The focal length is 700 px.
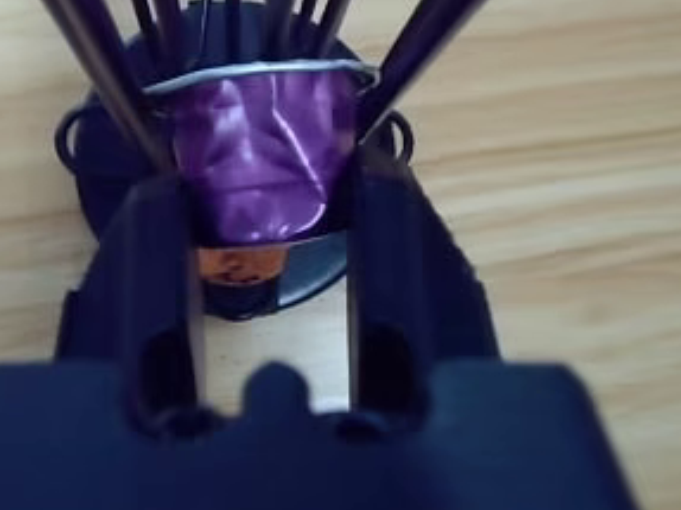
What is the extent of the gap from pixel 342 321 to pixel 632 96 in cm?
13.6

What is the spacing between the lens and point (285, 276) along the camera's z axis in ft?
0.780

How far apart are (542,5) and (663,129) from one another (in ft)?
0.208

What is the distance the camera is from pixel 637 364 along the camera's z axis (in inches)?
10.30

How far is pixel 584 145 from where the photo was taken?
264 mm

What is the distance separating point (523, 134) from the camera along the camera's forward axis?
10.27 inches

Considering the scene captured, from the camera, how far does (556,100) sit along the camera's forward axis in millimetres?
264

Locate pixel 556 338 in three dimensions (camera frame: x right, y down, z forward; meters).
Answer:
(0.075, 0.028, 0.258)

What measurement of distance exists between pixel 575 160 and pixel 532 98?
0.027 metres

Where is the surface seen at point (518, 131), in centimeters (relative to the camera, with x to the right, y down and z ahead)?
(6.4, -4.5, 26.1)

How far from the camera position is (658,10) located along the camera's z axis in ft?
0.893

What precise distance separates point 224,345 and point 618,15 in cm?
19.0

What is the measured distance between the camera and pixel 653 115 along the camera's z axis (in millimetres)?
269

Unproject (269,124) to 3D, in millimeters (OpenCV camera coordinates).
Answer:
(-11, -20, 106)

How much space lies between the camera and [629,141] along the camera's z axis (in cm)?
26.7

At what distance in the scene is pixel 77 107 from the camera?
0.230 m
